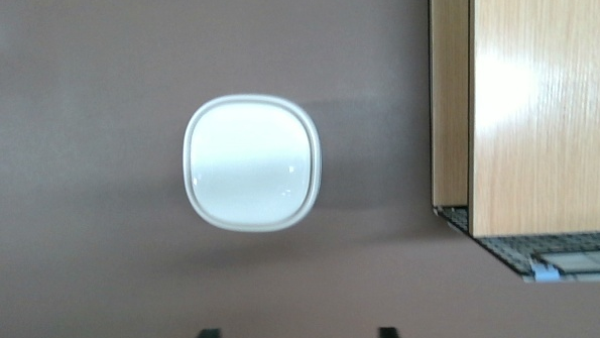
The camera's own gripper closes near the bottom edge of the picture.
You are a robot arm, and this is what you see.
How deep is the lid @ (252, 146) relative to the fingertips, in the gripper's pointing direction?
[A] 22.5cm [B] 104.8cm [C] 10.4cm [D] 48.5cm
[A] 22.5cm
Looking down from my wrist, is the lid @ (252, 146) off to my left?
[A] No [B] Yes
[B] Yes
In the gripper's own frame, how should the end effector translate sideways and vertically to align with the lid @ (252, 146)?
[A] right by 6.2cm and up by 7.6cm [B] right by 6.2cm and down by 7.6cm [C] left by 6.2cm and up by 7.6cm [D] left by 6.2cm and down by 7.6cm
[C] left by 6.2cm and up by 7.6cm
